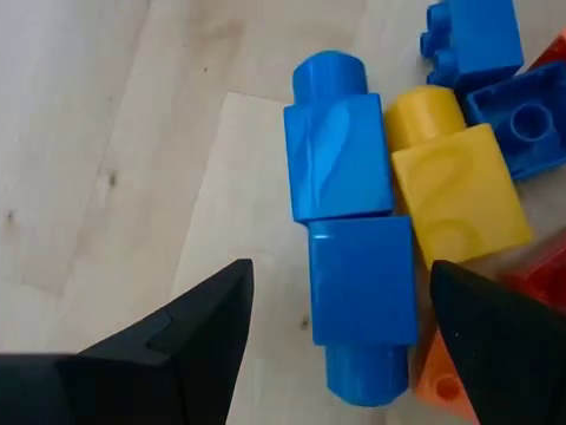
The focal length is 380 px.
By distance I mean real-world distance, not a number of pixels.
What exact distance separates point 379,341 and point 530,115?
8.6cm

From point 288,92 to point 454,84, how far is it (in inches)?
2.52

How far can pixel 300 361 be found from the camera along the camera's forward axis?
0.139 meters

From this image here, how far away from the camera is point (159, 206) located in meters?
0.159

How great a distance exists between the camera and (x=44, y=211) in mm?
168

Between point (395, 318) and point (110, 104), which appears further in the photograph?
point (110, 104)

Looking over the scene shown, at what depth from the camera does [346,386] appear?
11.4 centimetres

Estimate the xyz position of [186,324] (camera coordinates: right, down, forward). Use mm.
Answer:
(-17, 20, 69)

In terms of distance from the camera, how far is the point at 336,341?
0.112 meters

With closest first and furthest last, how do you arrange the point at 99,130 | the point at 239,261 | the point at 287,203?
1. the point at 239,261
2. the point at 287,203
3. the point at 99,130

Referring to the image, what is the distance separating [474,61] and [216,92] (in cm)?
9.9

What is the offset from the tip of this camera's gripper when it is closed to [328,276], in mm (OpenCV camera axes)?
(-3, -1, 6)

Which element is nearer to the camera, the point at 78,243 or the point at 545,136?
the point at 545,136

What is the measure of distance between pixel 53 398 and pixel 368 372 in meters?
0.093

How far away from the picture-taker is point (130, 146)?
0.165m

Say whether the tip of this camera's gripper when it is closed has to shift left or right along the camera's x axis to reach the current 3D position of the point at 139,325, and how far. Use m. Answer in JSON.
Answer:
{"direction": "left", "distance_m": 0.042}

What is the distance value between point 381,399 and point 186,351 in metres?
0.074

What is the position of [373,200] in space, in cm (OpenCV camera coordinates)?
(2.7, -0.4, 11.4)

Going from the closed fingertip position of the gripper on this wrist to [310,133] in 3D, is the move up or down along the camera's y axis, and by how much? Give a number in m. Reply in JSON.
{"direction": "up", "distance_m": 0.045}

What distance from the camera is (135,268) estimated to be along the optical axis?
157mm

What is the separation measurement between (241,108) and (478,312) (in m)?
0.118

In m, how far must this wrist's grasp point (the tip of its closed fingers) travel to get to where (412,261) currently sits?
0.022

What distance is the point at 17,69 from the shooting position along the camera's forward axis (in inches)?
7.16

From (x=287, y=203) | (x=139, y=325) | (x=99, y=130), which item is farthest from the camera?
(x=99, y=130)

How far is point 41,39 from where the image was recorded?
0.597 feet

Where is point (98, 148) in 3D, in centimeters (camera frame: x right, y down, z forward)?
(-7.9, -2.7, 16.8)
